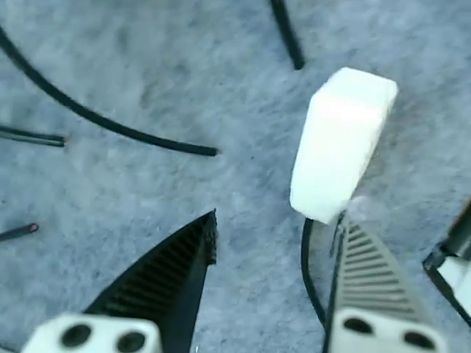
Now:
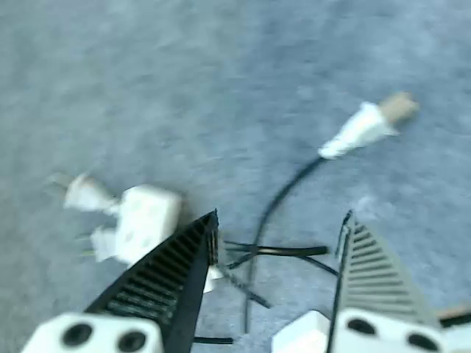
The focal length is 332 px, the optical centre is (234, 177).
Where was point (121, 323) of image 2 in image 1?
on the gripper
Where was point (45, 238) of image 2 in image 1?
out of view
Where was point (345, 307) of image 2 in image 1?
on the gripper
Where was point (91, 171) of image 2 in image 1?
out of view
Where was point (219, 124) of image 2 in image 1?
out of view
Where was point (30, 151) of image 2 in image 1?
out of view
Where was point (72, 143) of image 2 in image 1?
out of view
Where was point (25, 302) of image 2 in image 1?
out of view
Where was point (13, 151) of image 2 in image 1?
out of view
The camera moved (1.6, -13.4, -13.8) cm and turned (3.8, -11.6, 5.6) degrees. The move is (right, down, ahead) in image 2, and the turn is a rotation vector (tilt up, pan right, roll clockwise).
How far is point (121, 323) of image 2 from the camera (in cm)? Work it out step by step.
Match in image 1: it moves with the camera, so can't triangulate
Depth ≈ 7.4 cm
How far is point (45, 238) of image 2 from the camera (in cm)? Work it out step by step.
Match in image 1: out of view, so can't triangulate
Depth ≈ 25.0 cm
